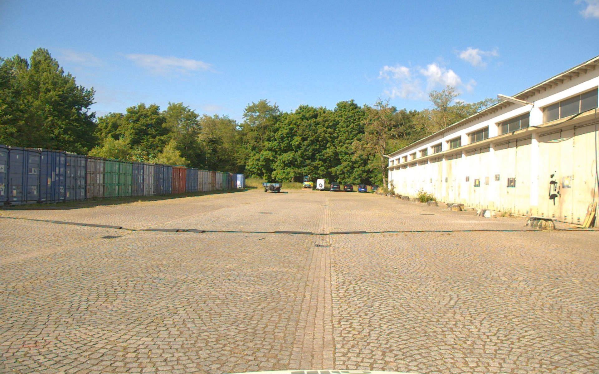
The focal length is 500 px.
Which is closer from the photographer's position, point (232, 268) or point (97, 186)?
point (232, 268)

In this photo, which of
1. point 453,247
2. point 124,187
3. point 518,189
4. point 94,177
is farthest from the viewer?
point 124,187

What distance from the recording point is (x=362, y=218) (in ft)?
73.1

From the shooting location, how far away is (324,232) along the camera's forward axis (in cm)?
1679

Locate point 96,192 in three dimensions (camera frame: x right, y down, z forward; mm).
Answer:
(-12711, 489, 30839)

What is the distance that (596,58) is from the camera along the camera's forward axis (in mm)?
17130

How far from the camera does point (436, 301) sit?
6691mm

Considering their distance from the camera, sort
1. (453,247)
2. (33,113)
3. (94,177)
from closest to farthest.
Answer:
1. (453,247)
2. (94,177)
3. (33,113)

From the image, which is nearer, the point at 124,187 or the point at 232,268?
the point at 232,268

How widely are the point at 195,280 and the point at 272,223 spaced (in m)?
11.2

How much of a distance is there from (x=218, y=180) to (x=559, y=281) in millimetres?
62864

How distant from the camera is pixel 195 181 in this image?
55705 mm

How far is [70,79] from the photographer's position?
66.6m

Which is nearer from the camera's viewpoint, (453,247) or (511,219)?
(453,247)

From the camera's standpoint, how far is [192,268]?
29.2 ft

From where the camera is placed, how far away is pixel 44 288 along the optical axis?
23.2 ft

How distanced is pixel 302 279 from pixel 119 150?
1684 inches

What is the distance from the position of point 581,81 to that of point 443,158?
874 inches

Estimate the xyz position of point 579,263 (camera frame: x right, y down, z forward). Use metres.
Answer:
(5.26, 1.45, 9.61)

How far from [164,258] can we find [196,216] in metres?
13.3

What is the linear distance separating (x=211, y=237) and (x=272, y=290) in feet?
22.7

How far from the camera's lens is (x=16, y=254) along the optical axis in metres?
10.7

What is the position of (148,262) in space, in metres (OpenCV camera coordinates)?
(-2.90, 1.40, 9.40)
